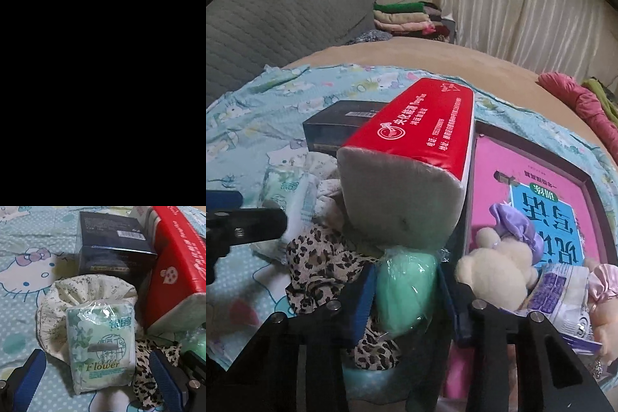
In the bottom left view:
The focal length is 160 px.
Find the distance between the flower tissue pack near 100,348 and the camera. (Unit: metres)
0.124 metres
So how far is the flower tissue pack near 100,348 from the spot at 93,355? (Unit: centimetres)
0.8 centimetres
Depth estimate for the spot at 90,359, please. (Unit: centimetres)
12.4 centimetres
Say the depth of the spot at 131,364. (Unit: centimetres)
13.1 centimetres
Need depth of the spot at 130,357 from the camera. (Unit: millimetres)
130 millimetres
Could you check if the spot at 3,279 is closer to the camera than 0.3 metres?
Yes
